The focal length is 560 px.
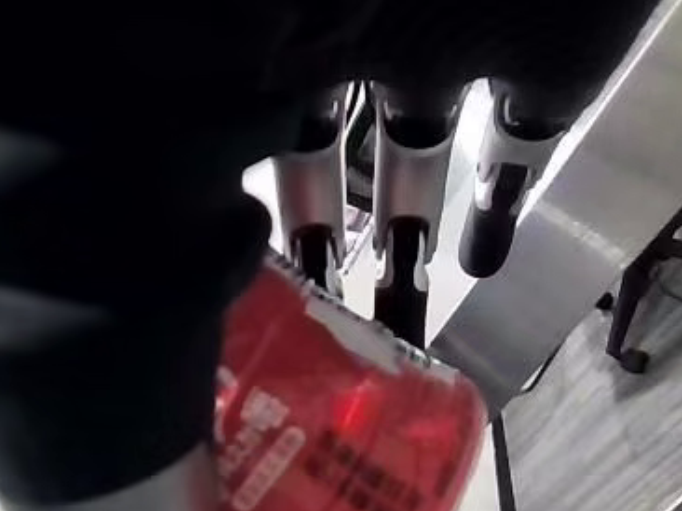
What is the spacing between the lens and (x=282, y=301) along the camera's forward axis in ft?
0.338

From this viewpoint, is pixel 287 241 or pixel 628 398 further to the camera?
pixel 628 398

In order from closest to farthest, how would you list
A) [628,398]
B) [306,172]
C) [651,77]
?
[306,172] → [651,77] → [628,398]

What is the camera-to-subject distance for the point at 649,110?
0.207m

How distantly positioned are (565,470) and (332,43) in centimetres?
146.4

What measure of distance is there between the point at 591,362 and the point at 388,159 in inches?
57.92

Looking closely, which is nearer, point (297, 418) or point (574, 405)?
point (297, 418)

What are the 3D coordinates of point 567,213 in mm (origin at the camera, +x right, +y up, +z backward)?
(82, 14, -213)

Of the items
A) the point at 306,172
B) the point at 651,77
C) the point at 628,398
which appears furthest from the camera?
the point at 628,398

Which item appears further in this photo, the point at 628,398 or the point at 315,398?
the point at 628,398

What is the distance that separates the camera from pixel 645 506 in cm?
106.9

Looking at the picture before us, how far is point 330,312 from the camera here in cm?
10.6

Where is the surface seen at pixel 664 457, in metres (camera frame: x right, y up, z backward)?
(0.637, -0.398, -1.092)

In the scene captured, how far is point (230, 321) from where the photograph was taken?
0.097 metres

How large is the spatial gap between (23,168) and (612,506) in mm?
1353

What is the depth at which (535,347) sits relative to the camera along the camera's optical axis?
0.221 metres

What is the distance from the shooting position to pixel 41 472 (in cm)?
5.8

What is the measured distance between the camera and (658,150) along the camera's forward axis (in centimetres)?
21.0

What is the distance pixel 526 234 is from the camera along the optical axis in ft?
0.700

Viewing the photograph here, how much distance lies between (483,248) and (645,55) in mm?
94

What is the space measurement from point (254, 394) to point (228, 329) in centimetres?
1.3

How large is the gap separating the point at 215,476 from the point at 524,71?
0.072 meters

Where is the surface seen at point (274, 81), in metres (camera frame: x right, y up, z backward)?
(-0.007, 0.017, -0.060)
